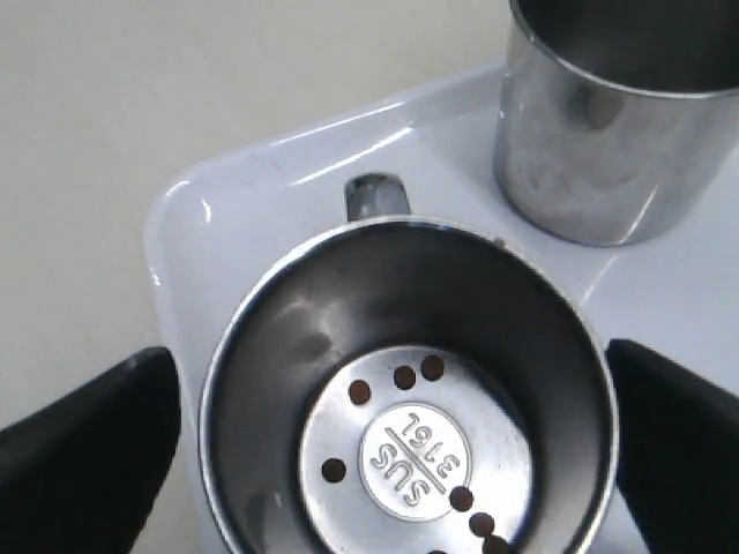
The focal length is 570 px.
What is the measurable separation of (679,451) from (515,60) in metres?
0.127

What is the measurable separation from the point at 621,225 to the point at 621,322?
34 mm

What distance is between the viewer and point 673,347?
0.197m

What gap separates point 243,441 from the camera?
12.2 cm

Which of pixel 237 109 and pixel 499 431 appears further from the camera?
pixel 237 109

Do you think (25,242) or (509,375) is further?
(25,242)

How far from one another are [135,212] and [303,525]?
16.3cm

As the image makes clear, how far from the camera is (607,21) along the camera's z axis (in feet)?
0.630

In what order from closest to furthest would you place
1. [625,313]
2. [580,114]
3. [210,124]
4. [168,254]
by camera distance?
1. [580,114]
2. [625,313]
3. [168,254]
4. [210,124]

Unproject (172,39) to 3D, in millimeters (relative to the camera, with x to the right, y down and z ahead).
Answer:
(-100, -110, 295)

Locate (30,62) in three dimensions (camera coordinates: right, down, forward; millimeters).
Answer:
(-174, -98, 296)

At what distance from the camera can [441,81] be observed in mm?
259

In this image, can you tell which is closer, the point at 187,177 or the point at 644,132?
the point at 644,132

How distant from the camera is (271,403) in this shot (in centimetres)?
13.3

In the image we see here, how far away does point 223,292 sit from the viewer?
0.222 metres

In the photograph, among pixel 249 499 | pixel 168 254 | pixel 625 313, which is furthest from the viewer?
pixel 168 254

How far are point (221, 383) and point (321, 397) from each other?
0.038m

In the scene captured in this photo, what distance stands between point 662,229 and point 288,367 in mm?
153

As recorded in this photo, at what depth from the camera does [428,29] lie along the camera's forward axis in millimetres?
282

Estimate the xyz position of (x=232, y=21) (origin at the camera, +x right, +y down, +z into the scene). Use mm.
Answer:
(-70, -121, 297)

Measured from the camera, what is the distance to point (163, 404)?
4.36 inches

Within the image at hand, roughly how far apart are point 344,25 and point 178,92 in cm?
8.9

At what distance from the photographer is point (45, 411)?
0.087 metres
